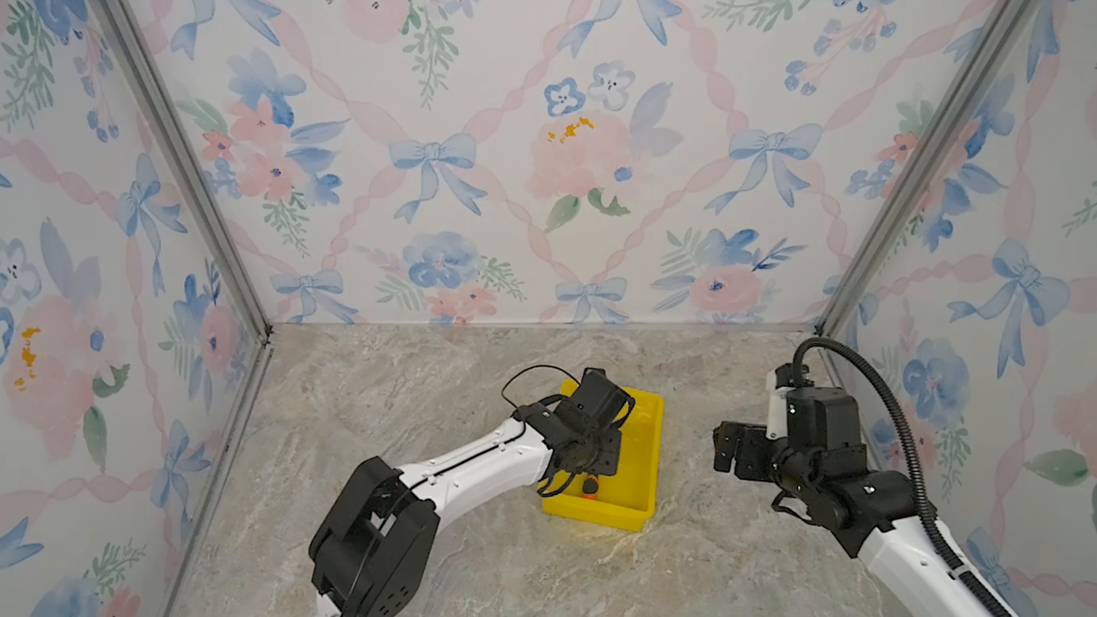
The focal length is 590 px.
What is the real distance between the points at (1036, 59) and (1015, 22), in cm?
5.7
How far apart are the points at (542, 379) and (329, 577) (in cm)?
68.2
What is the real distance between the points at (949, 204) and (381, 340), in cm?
100.6
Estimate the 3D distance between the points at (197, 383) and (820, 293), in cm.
119.7
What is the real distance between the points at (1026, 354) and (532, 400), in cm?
72.1
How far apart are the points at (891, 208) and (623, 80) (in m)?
0.523
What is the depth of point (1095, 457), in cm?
69.6
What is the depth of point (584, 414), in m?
0.714
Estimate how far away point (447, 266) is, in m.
1.149
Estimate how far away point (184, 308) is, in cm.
98.9
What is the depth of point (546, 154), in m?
0.975
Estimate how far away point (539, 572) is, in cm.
90.4
